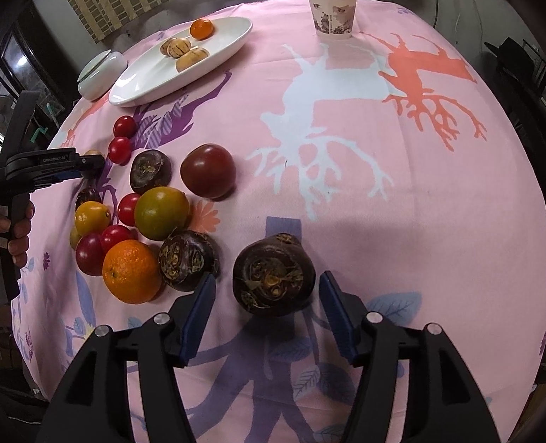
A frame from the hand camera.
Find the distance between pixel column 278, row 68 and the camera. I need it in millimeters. 201 millimeters.
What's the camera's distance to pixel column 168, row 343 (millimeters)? 63 millimeters.
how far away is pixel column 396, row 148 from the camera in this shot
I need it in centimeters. 13.7 centimeters.
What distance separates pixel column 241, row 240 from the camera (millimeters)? 143 millimeters.
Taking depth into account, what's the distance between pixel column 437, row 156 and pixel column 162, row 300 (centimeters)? 23.6 centimeters.
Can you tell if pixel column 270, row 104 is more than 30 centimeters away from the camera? No.
